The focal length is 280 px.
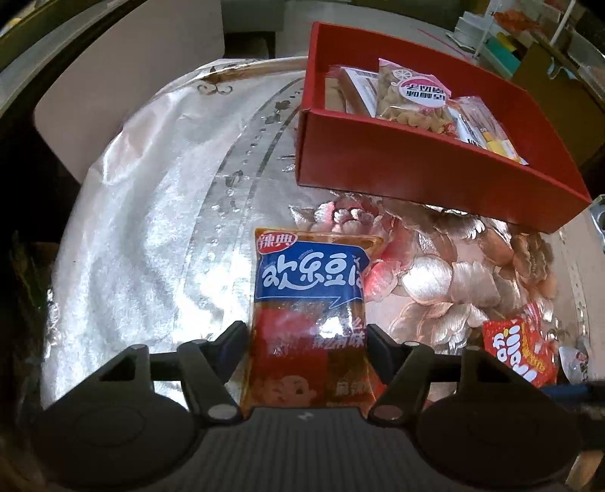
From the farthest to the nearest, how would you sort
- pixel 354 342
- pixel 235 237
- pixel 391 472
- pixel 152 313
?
pixel 235 237
pixel 152 313
pixel 354 342
pixel 391 472

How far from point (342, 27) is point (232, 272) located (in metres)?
0.264

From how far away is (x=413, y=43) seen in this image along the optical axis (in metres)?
0.217

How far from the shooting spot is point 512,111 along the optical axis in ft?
0.841

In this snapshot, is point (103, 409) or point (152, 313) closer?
point (103, 409)

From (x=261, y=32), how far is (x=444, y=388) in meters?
0.936

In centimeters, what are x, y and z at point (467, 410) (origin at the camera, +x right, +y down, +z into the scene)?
(4.1, 3.7, 5.5)

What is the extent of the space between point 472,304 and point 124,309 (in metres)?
0.243

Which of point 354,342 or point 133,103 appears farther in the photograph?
point 133,103

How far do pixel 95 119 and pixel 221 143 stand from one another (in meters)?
0.128

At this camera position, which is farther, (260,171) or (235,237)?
(260,171)

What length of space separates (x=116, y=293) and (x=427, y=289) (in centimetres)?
21.3

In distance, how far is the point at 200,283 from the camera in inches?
6.57

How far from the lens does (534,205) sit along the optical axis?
0.181 meters

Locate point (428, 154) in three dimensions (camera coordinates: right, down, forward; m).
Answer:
(0.078, -0.068, 0.157)

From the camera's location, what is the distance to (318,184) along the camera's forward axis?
198 millimetres

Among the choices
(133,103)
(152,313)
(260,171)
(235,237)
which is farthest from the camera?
(133,103)

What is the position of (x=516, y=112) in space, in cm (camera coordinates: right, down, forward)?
(27.8, -19.8, 25.1)

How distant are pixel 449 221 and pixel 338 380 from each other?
15.4cm

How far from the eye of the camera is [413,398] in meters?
0.064

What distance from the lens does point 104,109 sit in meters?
0.184

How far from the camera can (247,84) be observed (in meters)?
0.248

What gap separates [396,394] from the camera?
0.067 meters
